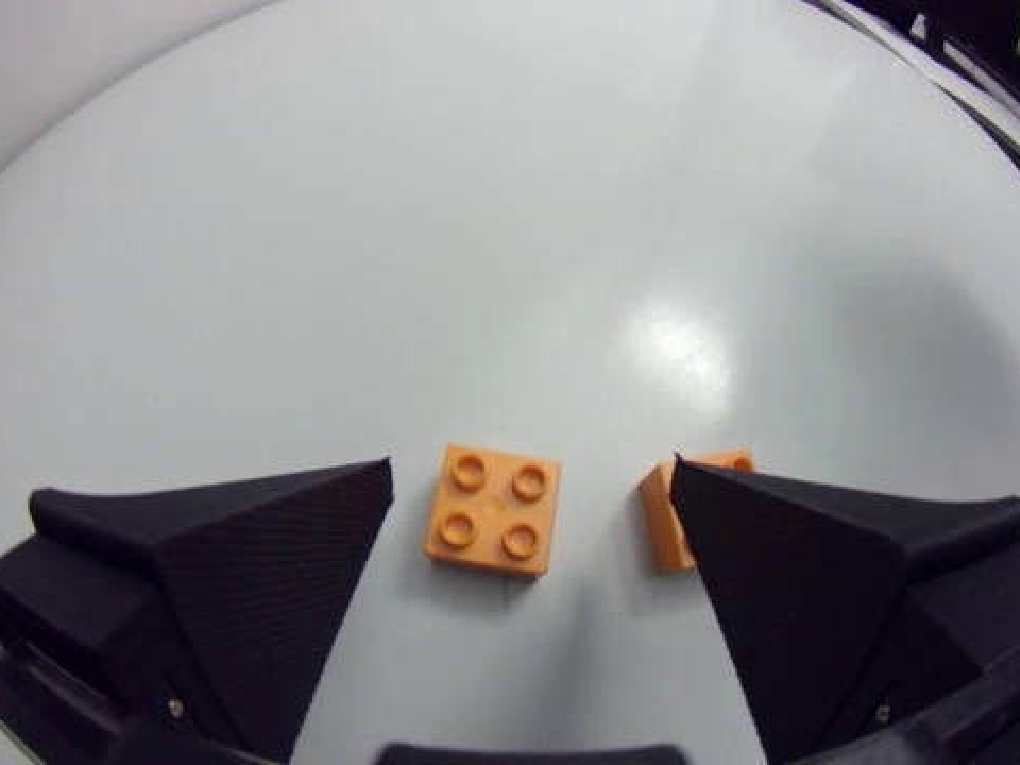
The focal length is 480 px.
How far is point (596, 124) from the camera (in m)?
0.255
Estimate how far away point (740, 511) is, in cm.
7.9
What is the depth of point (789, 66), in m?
0.378
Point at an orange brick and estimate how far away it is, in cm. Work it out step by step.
Location: (491, 523)
Opposite edges: (434, 501), (553, 520)
Size in pixels = √((553 − 434)² + (520 − 501)²) = 121 px
Real size ≈ 3.1 cm
Distance = focal length × real size ÷ size in pixels = 480 × 3.1 ÷ 121 = 12.3 cm
